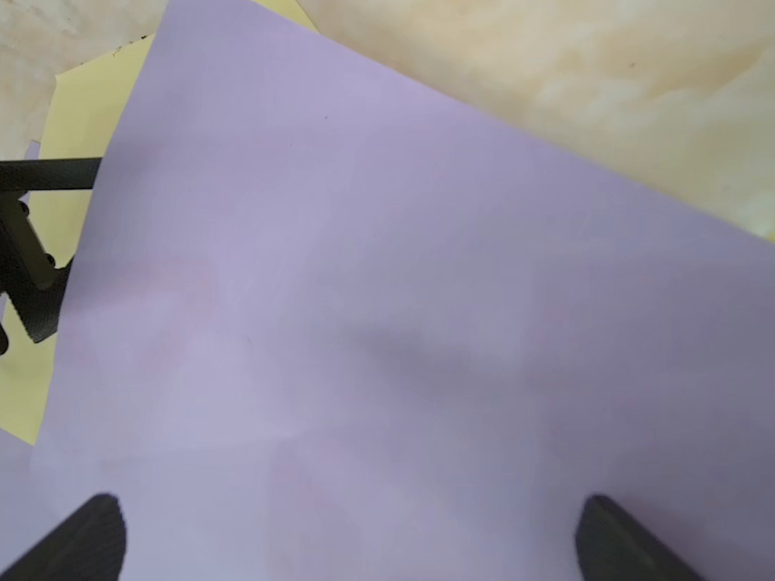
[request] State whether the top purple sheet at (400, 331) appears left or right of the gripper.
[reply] Pretty sure it's right.
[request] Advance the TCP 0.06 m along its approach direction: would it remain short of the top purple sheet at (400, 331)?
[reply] Nope
